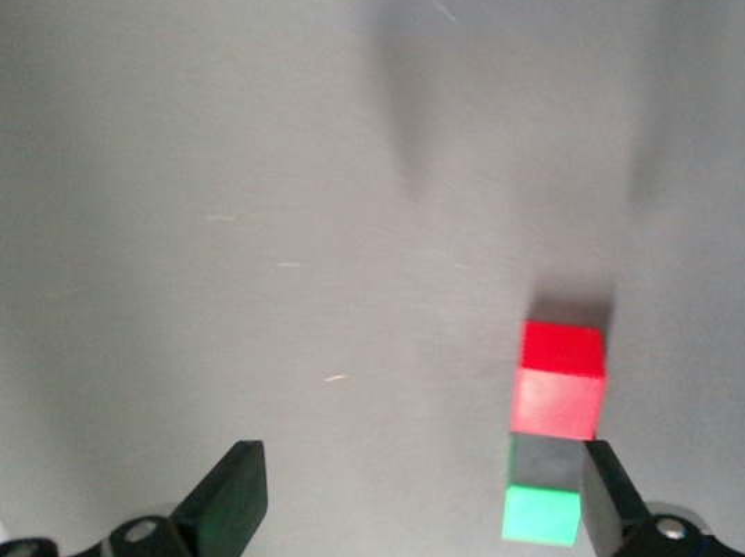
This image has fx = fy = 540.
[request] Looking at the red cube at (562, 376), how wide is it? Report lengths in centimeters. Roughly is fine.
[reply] 3
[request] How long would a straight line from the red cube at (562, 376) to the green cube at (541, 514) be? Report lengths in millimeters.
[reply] 96
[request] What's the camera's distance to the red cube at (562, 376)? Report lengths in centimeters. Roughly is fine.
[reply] 21
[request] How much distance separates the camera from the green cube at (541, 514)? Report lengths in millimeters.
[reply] 263
